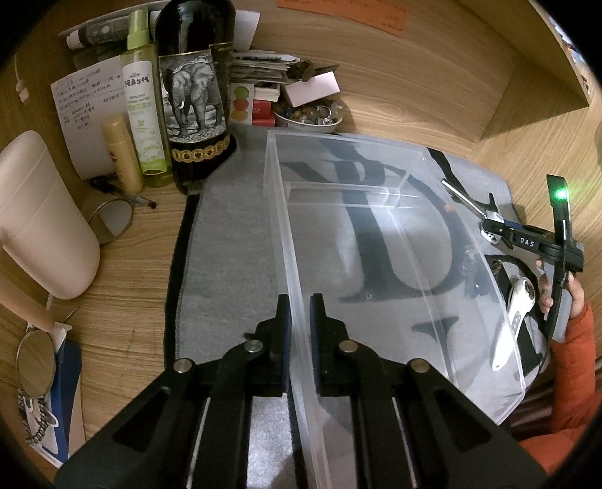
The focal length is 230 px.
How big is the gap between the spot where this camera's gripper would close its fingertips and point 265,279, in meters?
0.064

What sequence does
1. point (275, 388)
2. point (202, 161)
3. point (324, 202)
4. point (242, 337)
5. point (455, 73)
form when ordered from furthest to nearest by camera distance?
point (455, 73) → point (324, 202) → point (202, 161) → point (242, 337) → point (275, 388)

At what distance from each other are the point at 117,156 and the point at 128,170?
2.3cm

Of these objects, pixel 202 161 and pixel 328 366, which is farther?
pixel 202 161

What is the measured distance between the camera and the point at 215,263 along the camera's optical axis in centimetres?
18.7

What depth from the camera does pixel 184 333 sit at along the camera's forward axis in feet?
0.487

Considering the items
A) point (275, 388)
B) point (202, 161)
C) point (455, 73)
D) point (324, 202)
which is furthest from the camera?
point (455, 73)

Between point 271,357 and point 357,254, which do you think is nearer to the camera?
point 271,357

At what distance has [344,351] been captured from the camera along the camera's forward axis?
7.4 centimetres

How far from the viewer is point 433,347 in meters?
0.171

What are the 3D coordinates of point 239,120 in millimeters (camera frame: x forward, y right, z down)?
(253, -77, -153)

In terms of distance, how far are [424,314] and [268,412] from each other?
0.526 ft

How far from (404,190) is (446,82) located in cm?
32.0

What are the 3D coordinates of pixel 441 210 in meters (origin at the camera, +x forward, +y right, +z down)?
(0.189, 0.133, -0.032)

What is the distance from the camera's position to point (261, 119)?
26.0 cm

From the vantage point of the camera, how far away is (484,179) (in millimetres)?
374

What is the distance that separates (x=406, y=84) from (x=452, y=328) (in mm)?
408

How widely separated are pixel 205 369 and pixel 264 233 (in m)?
0.155

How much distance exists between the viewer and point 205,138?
0.607 ft

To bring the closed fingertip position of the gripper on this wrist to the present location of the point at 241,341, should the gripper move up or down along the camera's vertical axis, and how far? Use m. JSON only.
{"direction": "down", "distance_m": 0.037}

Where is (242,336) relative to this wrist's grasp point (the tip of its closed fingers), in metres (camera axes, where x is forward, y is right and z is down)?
(0.027, -0.043, 0.033)

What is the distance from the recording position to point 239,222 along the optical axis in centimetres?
21.4

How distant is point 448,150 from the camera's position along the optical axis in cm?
45.5

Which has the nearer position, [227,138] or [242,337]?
[242,337]

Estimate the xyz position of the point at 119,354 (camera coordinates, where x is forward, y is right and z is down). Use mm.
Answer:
(132, -151, 93)

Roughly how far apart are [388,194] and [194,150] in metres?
0.211

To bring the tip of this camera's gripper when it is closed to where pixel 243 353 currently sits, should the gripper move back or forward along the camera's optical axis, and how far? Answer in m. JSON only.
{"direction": "back", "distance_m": 0.058}
